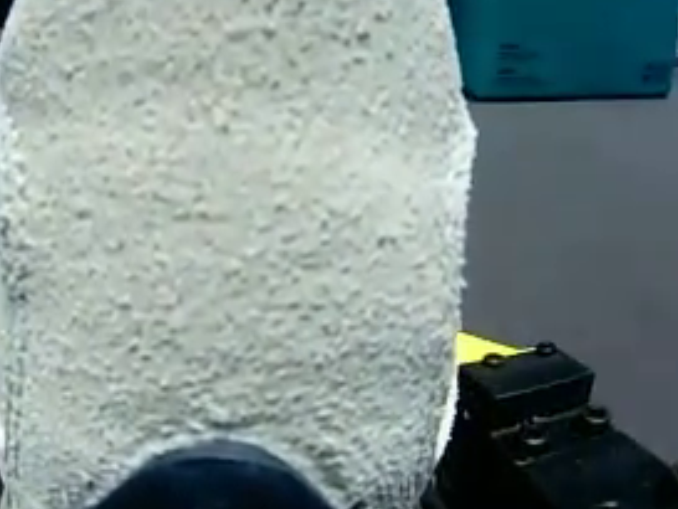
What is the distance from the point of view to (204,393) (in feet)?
0.182

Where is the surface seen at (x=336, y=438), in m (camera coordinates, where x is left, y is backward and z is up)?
(-0.001, -0.061, -0.022)

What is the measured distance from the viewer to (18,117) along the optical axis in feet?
0.174

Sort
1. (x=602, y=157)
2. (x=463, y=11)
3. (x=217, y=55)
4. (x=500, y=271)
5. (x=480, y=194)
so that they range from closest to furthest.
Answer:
(x=217, y=55)
(x=500, y=271)
(x=480, y=194)
(x=602, y=157)
(x=463, y=11)

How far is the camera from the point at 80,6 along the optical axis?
0.164 feet

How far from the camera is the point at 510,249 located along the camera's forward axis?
0.751ft

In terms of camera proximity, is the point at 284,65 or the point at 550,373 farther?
the point at 550,373

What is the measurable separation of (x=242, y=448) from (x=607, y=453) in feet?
0.169

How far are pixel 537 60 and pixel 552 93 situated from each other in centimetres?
3.9

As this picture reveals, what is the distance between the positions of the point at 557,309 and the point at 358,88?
0.163 meters

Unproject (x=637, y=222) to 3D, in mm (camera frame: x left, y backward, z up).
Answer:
(-165, -256, 8)

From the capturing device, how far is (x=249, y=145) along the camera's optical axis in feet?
0.180

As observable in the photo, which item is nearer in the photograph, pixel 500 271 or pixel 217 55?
pixel 217 55

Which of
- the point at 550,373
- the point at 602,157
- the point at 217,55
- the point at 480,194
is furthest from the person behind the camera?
the point at 602,157

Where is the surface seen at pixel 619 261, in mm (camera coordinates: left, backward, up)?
(-132, -222, -10)

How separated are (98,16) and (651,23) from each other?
598mm

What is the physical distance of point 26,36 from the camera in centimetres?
5.1

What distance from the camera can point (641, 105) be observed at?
0.478 meters

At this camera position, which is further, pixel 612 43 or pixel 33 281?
pixel 612 43

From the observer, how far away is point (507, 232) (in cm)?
24.2

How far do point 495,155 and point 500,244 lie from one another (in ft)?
0.390

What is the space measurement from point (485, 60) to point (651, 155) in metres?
0.170

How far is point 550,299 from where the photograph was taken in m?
0.197
